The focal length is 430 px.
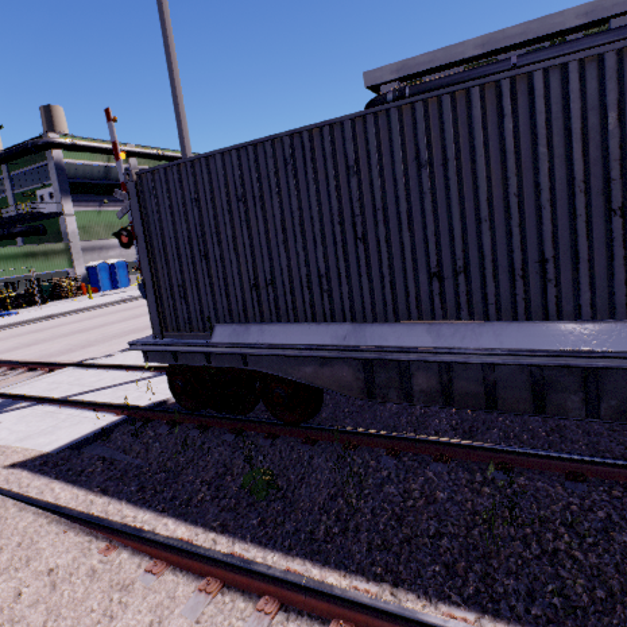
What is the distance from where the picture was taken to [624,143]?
11.4 ft

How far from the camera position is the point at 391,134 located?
448 cm

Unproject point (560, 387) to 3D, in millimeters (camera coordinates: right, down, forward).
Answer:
(2408, 712, 4113)

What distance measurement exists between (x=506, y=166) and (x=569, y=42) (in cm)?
1740

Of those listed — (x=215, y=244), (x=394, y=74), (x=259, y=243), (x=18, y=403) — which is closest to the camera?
(x=259, y=243)

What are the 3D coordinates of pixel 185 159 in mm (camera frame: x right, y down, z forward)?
(-1791, -2183, 6066)

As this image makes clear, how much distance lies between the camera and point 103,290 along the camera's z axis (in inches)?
1681

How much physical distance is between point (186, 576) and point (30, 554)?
1802 millimetres

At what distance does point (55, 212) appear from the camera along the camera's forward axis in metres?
40.8

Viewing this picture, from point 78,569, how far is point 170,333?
3.41 m

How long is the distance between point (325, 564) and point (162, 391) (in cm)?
636

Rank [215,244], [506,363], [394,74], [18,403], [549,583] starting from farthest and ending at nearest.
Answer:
[394,74] > [18,403] > [215,244] > [506,363] > [549,583]

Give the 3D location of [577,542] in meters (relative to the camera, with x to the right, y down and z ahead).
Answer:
(2.29, 1.97, 3.73)

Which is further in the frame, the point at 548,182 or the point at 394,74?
the point at 394,74

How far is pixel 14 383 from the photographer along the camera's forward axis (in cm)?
1225

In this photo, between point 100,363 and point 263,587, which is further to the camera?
point 100,363

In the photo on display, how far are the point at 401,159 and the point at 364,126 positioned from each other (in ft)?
1.91

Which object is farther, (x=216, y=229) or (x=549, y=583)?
(x=216, y=229)

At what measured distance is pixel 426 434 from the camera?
5.83 meters

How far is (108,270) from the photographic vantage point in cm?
4320

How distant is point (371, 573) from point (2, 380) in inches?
514

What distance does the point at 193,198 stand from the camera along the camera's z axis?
6155mm

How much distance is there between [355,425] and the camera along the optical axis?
642cm
